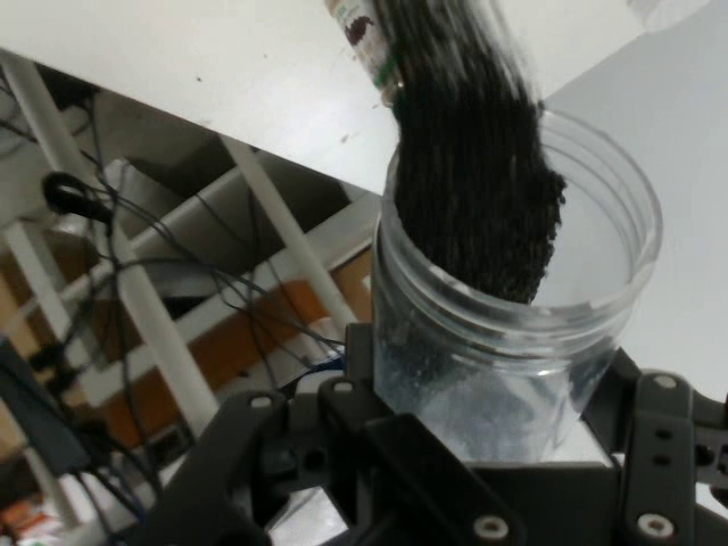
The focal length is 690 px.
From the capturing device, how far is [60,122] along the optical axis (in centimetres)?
89.6

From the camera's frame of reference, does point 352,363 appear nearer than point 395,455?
No

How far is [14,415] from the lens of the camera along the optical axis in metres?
0.495

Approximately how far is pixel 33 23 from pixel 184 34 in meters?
0.083

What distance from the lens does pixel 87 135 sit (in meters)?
1.332

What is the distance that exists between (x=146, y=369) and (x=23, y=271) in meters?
0.393

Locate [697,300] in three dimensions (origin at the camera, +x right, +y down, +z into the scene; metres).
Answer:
(0.443, 0.038, 0.925)

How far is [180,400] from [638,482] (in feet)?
2.481

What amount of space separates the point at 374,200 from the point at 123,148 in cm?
57.2

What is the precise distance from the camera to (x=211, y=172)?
5.675 ft

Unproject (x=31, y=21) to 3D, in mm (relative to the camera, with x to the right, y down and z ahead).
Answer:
(-150, -113, 312)

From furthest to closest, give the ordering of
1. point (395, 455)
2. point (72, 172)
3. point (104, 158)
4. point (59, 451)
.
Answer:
point (104, 158) → point (72, 172) → point (59, 451) → point (395, 455)

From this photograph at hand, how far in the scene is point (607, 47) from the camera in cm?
78.4

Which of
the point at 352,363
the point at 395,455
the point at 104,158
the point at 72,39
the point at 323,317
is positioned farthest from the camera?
the point at 104,158

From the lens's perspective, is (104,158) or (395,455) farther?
(104,158)

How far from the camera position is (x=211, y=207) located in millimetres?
1389

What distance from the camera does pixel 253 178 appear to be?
127.6 cm

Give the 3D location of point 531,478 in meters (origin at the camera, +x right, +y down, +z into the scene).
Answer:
(0.028, 0.034, 0.114)

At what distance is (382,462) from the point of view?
112 mm

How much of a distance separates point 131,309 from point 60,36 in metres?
0.561

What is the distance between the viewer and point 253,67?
0.440m

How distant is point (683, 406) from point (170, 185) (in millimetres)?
1671
